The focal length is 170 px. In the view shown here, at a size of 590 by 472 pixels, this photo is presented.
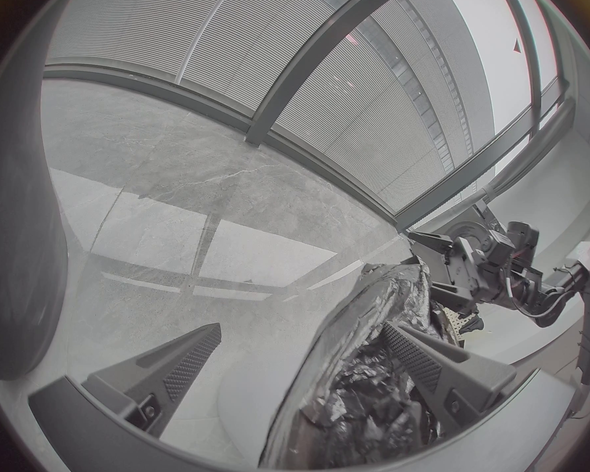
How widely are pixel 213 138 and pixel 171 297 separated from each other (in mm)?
555

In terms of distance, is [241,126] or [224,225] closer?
[224,225]

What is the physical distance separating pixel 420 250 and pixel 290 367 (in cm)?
152.8

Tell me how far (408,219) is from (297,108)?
1.314 meters

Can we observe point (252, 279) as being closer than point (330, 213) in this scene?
Yes

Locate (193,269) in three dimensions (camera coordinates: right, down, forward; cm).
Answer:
(-18.6, 6.0, 28.4)

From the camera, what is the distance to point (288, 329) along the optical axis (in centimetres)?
33.2

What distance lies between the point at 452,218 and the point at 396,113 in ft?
3.685

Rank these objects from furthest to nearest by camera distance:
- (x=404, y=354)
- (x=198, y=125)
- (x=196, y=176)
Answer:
1. (x=198, y=125)
2. (x=196, y=176)
3. (x=404, y=354)

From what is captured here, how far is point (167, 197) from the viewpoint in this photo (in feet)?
1.050

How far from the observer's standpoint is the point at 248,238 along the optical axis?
0.402m

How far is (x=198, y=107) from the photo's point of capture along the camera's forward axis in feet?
1.825

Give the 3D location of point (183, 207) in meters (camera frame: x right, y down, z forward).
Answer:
(-0.245, -0.063, 0.336)

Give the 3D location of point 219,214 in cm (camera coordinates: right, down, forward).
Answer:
(-17.9, -5.2, 38.8)

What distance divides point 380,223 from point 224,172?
113.7 centimetres

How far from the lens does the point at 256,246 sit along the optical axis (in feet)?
1.329

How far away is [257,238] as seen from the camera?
0.420 meters

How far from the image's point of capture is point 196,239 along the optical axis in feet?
1.044

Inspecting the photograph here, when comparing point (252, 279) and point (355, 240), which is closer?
point (252, 279)

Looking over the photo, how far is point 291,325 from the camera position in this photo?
0.342m

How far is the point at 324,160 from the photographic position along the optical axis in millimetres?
936

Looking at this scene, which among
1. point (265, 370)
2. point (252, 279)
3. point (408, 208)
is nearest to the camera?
point (265, 370)

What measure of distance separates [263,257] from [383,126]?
0.930 metres
